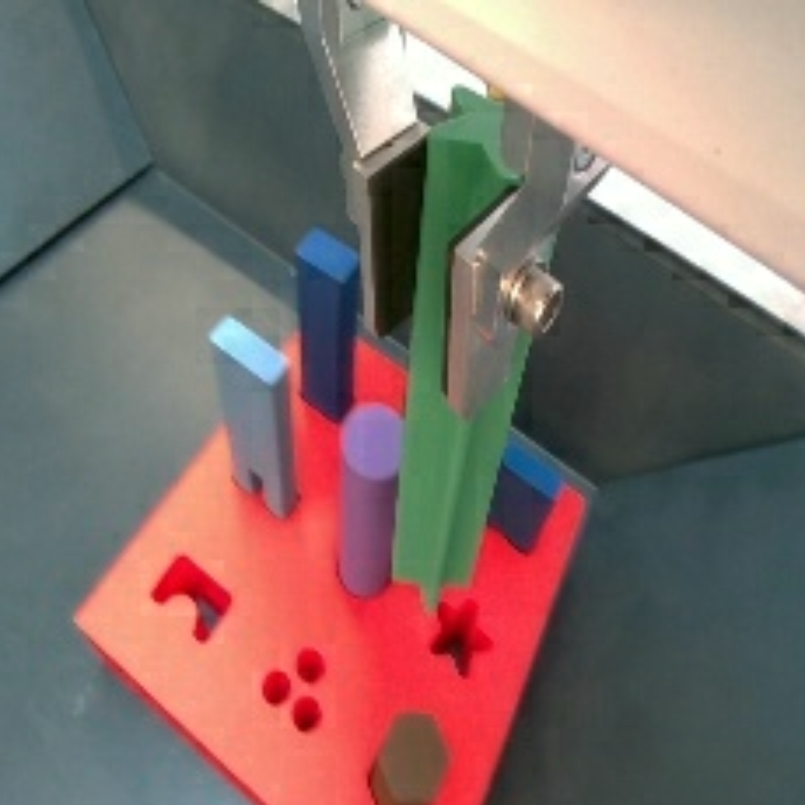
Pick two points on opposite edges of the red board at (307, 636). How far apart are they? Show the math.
Physical size: about 24.3 cm
Edge pixels: (110, 567), (516, 709)
Size in the image = sqrt((516 - 110)^2 + (709 - 567)^2) = 430 px
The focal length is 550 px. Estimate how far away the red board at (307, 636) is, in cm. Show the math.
Distance from the camera = focal length * physical size / size in the image = 550 * 24.3 / 430 = 31.1 cm
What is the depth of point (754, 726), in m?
0.263
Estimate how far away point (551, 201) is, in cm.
10.3
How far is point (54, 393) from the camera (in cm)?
42.2
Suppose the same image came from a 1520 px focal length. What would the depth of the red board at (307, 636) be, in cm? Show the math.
Distance from the camera = focal length * physical size / size in the image = 1520 * 24.3 / 430 = 85.9 cm
